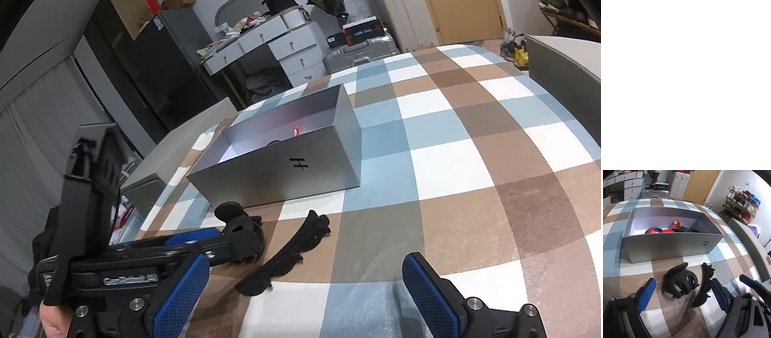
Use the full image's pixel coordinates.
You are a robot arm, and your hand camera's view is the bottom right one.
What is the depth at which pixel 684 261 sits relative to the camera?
0.160 metres

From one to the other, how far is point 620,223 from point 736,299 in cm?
30.3

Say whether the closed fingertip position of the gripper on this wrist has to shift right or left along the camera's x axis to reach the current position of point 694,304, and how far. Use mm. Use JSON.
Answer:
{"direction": "right", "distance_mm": 20}

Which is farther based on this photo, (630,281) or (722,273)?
(722,273)

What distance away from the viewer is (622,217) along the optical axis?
0.180 metres

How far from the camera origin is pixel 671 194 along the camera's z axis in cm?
117.3

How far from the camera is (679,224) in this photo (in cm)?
18.6

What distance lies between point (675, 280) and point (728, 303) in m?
0.074

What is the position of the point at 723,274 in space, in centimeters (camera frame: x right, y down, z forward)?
(8.9, 4.9, 17.4)

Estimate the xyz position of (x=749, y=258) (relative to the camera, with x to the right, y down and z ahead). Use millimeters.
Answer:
(286, 16, 283)

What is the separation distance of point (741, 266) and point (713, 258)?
0.123 m

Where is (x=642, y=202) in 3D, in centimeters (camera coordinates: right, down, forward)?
(-20.6, -25.2, 27.9)

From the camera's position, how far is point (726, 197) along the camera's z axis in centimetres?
115.0

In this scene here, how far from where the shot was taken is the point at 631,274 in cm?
10.8

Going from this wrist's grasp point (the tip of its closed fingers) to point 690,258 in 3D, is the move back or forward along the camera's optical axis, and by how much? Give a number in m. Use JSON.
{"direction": "forward", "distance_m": 0.041}

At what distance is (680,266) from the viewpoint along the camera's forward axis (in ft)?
0.331

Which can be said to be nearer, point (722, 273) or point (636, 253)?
point (636, 253)

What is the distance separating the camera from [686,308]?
107 mm

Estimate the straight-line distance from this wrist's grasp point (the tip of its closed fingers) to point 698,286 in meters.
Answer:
0.035

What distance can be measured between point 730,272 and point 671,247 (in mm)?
166

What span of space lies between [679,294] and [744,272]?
236 mm

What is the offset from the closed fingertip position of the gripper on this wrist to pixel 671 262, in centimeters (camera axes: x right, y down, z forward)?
(-2.2, -2.6, 2.1)

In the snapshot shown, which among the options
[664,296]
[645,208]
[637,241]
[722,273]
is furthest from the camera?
[722,273]

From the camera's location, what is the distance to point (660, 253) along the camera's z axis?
12.8cm

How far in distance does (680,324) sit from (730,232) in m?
0.425

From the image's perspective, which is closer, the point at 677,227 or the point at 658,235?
the point at 658,235

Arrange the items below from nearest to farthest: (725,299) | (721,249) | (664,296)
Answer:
(725,299), (664,296), (721,249)
